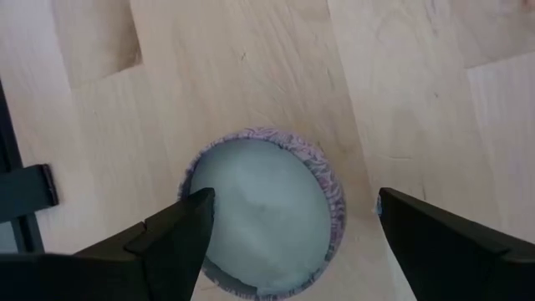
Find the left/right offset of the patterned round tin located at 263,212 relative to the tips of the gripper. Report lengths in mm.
13 mm to the left.
